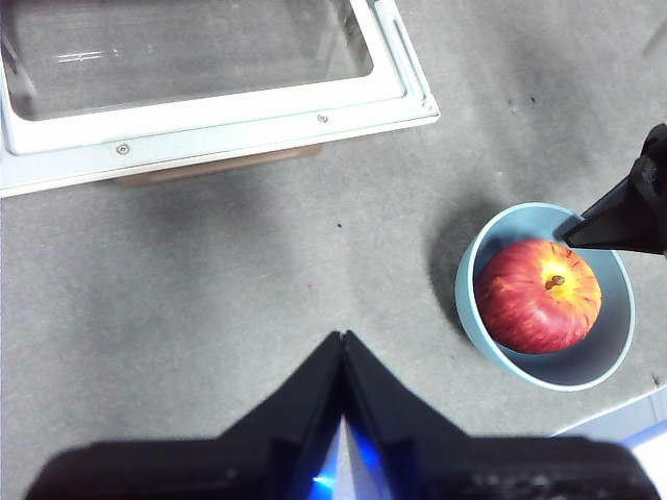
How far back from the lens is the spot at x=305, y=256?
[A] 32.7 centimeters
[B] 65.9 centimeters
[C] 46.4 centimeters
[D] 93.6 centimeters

A

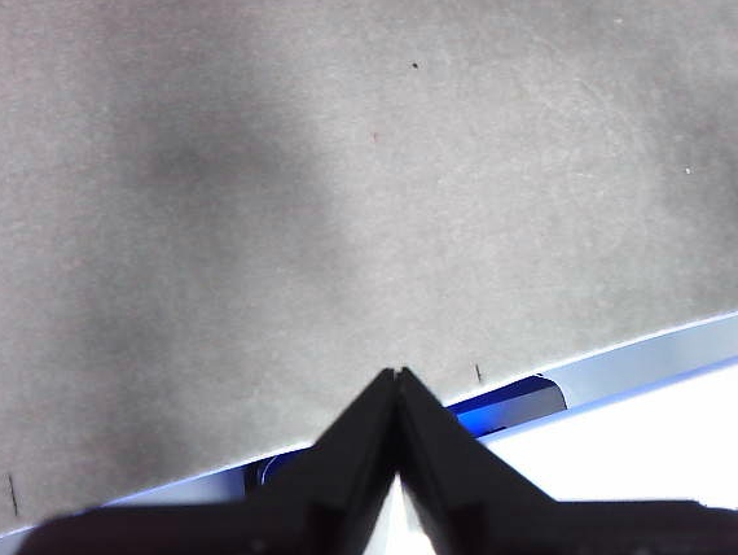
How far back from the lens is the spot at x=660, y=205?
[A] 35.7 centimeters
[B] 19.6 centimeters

A

